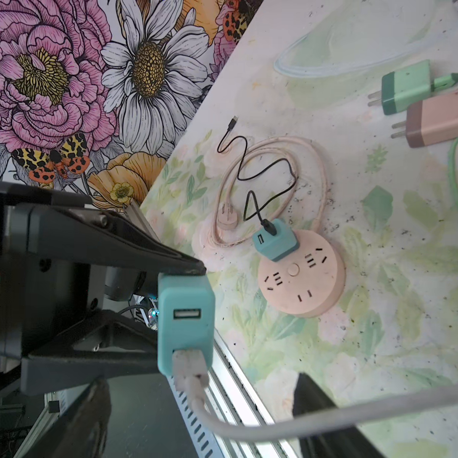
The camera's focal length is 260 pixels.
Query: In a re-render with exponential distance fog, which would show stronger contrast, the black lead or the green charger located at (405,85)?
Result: the green charger
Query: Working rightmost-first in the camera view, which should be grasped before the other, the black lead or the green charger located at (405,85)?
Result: the green charger
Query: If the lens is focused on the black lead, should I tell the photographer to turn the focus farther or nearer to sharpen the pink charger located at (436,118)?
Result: nearer
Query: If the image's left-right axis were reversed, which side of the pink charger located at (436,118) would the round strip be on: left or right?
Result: right
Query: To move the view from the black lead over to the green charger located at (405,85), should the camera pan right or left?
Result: right
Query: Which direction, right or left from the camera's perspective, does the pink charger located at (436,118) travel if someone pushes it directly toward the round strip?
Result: left
